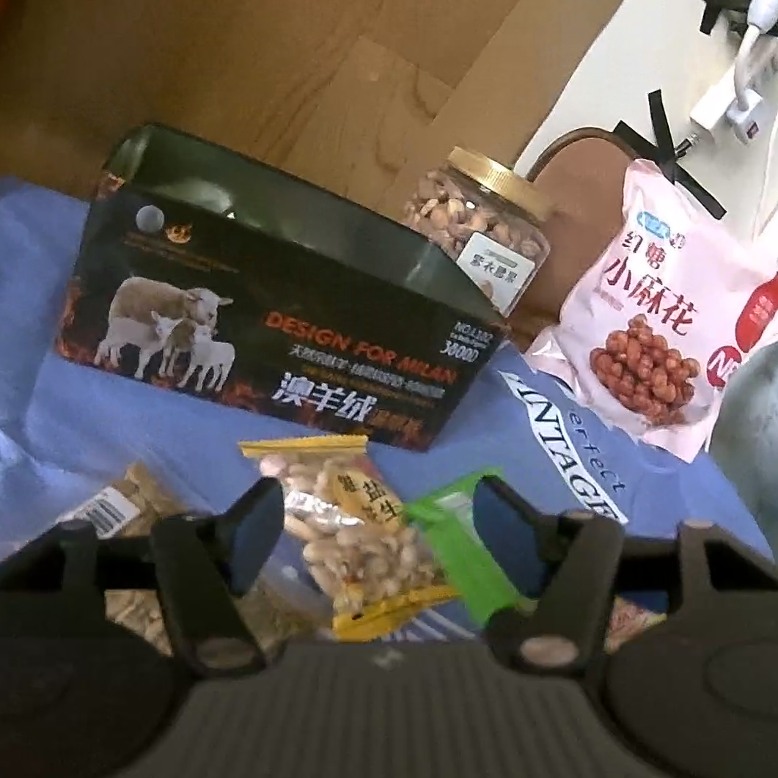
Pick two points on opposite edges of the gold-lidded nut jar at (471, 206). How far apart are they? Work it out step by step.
Physical size ≈ 10.8 cm
Edges: (432, 170), (538, 268)
Size in the image = √((538 − 432)² + (268 − 170)²) = 144 px
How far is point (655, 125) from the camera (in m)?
0.454
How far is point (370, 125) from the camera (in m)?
0.389
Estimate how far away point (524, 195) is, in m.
0.361
